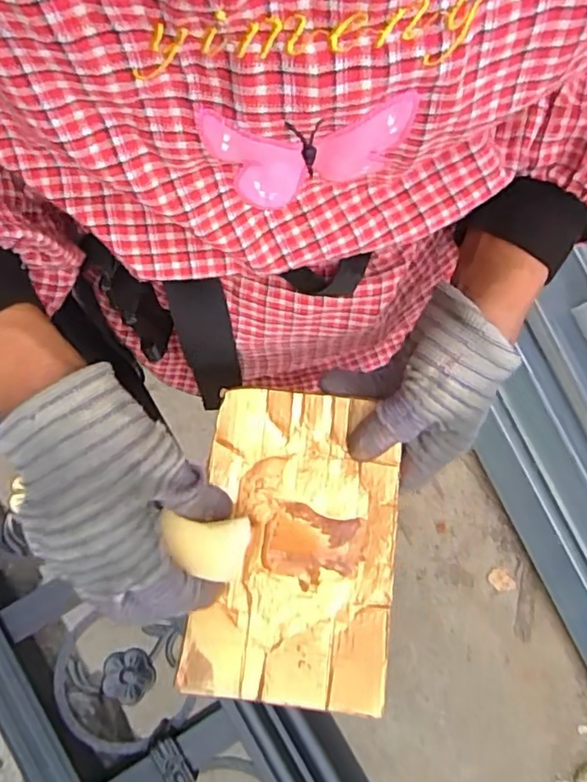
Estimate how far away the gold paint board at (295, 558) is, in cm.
33.2
